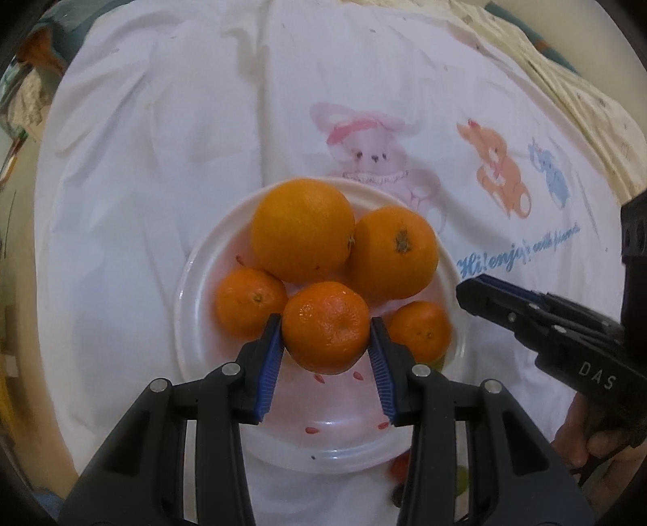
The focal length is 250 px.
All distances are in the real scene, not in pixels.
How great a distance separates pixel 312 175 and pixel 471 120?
23.8cm

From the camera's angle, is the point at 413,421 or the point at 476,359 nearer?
the point at 413,421

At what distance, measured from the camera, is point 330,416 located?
0.466 ft

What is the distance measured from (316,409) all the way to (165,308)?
0.117 metres

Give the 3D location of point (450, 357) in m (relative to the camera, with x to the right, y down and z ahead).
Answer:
(0.091, 0.071, 0.155)

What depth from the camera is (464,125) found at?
239 mm

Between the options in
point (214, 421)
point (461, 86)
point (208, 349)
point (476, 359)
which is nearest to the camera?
point (214, 421)

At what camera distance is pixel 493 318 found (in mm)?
115

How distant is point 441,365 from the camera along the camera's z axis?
0.155 meters

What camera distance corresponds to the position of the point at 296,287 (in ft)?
0.492

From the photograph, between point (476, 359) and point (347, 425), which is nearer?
point (347, 425)

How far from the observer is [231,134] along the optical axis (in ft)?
0.579

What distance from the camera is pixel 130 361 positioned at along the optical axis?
113 mm

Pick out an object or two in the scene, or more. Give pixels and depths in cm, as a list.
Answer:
- plate (194,283): 13.3 cm
- tangerine (325,327): 9.8 cm

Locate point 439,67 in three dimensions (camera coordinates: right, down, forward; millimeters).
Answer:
(180, -302, 274)

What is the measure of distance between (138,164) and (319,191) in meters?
0.154

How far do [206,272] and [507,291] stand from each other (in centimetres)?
17.7

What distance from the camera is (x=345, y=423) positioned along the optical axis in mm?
140
